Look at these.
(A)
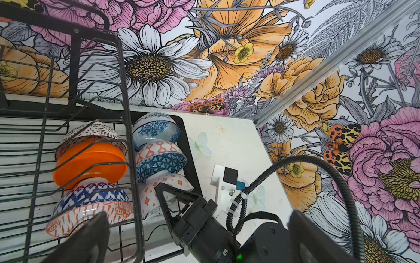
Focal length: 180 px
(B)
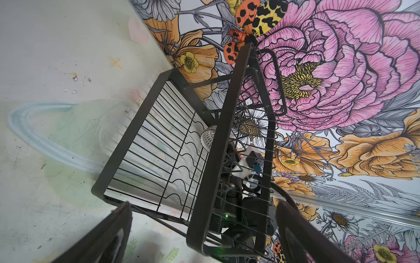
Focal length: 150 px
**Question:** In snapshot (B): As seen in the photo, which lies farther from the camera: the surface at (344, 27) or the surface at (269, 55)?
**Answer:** Of the surface at (344, 27) and the surface at (269, 55), the more remote from the camera is the surface at (269, 55).

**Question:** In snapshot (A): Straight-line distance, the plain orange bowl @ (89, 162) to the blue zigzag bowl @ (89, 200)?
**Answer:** The plain orange bowl @ (89, 162) and the blue zigzag bowl @ (89, 200) are 0.070m apart.

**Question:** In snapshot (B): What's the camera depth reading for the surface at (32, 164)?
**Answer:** The range from the camera to the surface at (32, 164) is 0.208m.

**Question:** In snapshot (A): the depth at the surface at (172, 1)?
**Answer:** The depth of the surface at (172, 1) is 0.327m.

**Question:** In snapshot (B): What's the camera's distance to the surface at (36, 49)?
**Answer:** Looking through the camera, the surface at (36, 49) is about 0.214m away.

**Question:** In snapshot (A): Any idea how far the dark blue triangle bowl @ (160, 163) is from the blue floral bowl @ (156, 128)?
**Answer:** The direct distance between the dark blue triangle bowl @ (160, 163) and the blue floral bowl @ (156, 128) works out to 0.124m.

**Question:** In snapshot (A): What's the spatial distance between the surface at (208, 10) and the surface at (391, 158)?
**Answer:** The surface at (208, 10) and the surface at (391, 158) are 0.622m apart.

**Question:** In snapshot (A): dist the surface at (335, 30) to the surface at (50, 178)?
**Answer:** A straight line from the surface at (335, 30) to the surface at (50, 178) would be 0.783m long.

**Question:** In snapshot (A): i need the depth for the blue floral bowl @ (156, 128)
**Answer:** The depth of the blue floral bowl @ (156, 128) is 0.464m.

